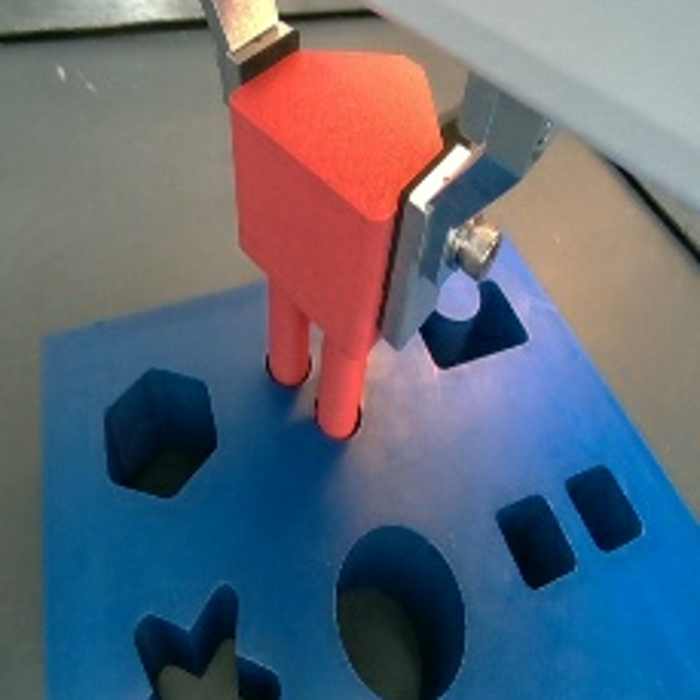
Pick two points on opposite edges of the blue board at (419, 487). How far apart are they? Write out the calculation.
Real size ~ 23.4 cm
Endpoints: (44, 487), (670, 487)
Size in the image = 670 - 44 = 626 px
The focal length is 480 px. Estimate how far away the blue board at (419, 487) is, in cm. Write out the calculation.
Depth = focal length * real size / size in the image = 480 * 23.4 / 626 = 17.9 cm
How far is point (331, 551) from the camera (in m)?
0.162
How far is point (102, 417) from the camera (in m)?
0.177
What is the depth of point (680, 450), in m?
0.257
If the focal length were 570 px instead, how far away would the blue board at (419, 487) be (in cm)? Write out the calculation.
Depth = focal length * real size / size in the image = 570 * 23.4 / 626 = 21.3 cm
